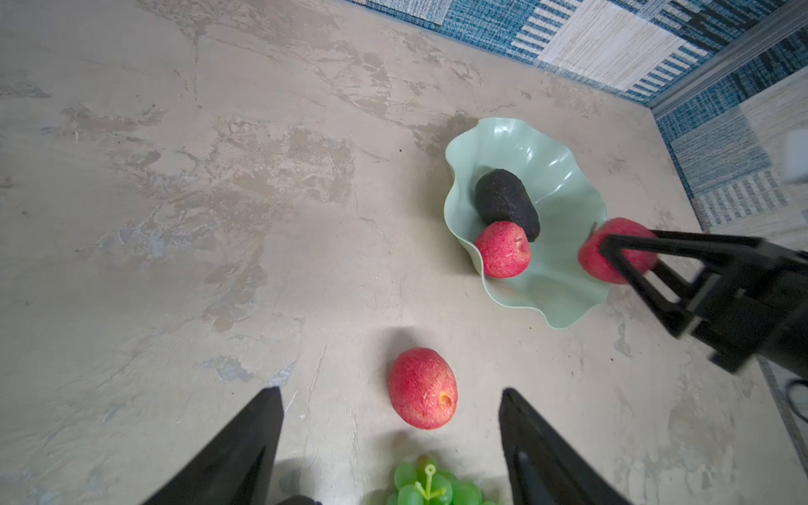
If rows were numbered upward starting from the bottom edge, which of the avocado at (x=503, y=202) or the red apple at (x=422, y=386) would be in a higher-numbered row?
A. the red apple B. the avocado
B
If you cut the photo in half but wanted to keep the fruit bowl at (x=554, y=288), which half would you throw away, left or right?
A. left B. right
A
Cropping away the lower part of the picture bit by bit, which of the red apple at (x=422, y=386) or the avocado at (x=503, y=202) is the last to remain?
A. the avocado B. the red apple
A
